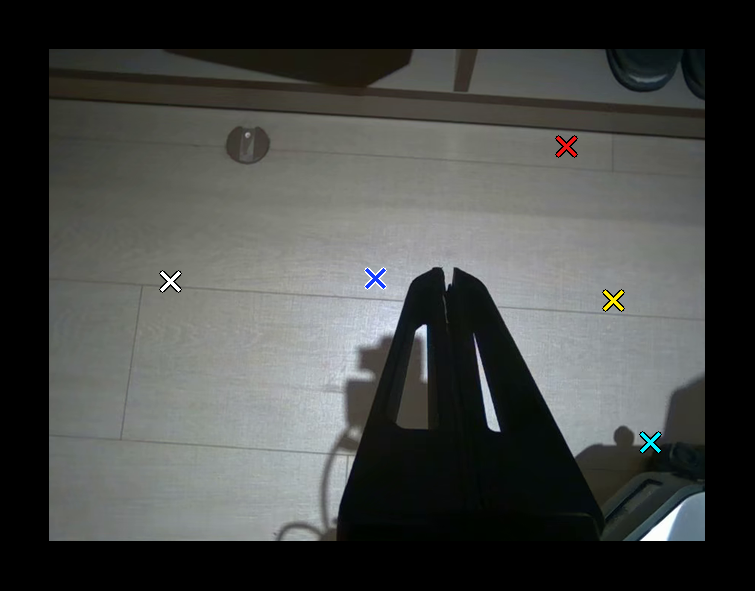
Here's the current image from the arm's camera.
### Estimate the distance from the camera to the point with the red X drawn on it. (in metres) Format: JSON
{"estimate_m": 0.66}

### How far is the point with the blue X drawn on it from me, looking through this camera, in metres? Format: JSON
{"estimate_m": 0.64}

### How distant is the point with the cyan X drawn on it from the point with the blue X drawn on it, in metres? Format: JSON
{"estimate_m": 0.41}

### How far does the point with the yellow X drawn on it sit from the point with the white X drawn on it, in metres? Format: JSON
{"estimate_m": 0.58}

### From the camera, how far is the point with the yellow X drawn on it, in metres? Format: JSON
{"estimate_m": 0.62}

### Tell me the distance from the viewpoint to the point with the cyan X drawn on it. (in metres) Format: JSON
{"estimate_m": 0.59}

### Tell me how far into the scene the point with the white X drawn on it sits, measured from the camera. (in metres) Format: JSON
{"estimate_m": 0.65}

